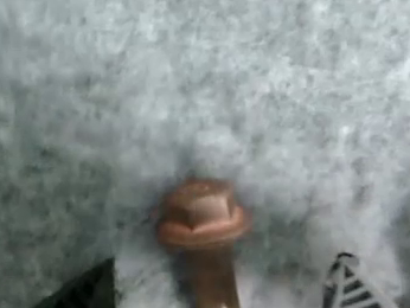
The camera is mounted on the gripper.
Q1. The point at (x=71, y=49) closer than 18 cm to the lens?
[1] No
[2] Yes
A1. 2

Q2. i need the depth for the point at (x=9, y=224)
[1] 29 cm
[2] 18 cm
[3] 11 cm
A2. 3

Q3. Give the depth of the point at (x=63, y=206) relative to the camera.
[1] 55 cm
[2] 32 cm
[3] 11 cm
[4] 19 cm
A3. 3

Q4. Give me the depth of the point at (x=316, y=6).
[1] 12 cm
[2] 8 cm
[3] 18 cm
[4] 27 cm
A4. 1

